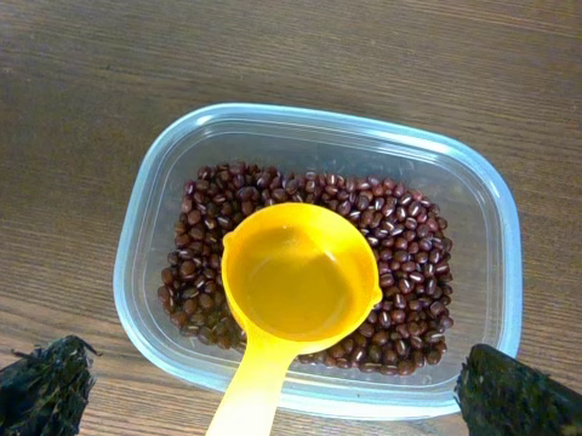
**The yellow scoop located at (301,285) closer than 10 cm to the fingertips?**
Yes

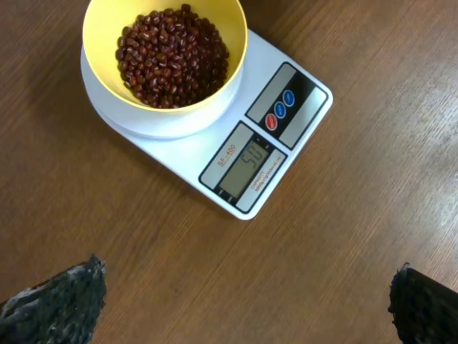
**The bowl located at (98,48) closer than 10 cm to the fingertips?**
No

